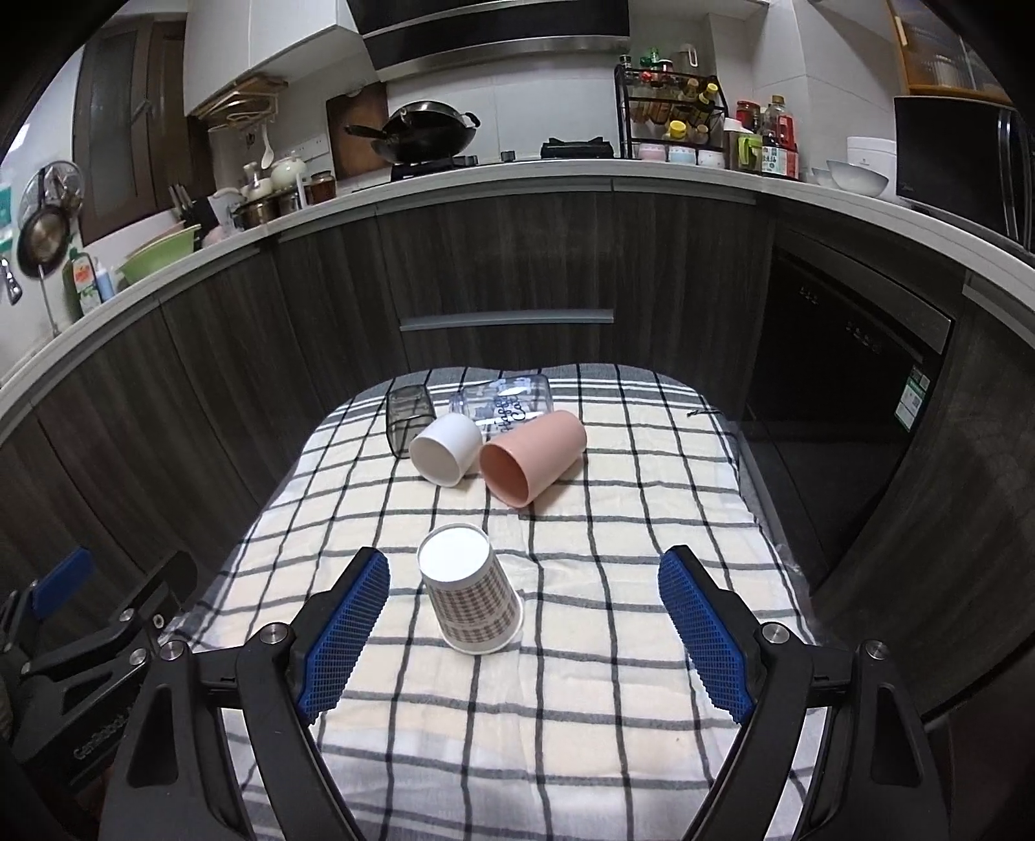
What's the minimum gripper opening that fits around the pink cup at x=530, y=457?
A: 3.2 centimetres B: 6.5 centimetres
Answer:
B
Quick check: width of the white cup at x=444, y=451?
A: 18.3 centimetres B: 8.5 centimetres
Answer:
B
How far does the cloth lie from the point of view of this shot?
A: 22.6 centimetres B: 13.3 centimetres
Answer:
A
